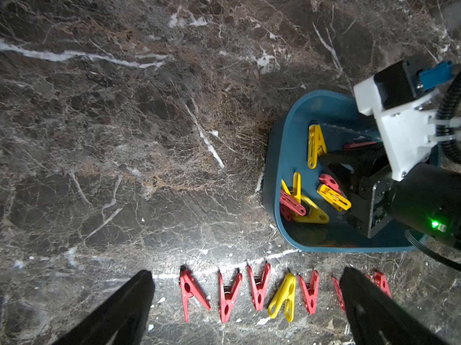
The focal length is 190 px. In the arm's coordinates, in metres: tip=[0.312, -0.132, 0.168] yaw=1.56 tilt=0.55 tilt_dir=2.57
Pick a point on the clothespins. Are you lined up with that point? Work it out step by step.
Clothespins: pixel (228, 296)
Going straight down, the gripper lands at: (206, 210)
Offset right in the picture ≈ 0.025 m
Offset up in the picture ≈ -0.104 m
Picture right, in the arm's axes = (cos(yaw), sin(yaw)) = (cos(1.56), sin(1.56)) = (0.011, 1.000)
Picture up, in the arm's axes = (-sin(yaw), cos(yaw)) = (-1.000, 0.011)
Move = offset right × picture right + offset up × picture up = 0.025 × (0.011, 1.000) + (-0.104) × (-1.000, 0.011) = (0.104, 0.024) m
Target = tip + move = (0.312, -0.132) + (0.104, 0.024) = (0.416, -0.108) m
Length of the move = √(0.104² + 0.024²) = 0.107 m
Lined up (within 0.02 m)? 0.107 ≥ 0.02, so no
